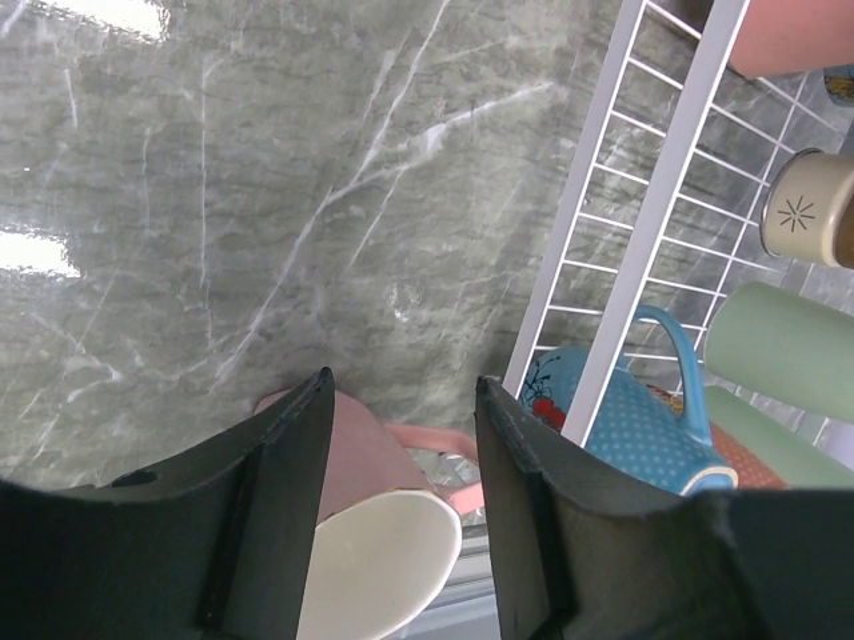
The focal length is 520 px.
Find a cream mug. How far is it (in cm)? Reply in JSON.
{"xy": [807, 214], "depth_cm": 33.3}
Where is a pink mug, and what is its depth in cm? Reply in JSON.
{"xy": [390, 530], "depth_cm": 21.9}
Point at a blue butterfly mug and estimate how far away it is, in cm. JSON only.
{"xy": [662, 447], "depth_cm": 24.2}
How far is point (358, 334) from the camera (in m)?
0.295
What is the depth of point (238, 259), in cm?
24.9
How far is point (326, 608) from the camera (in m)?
0.213
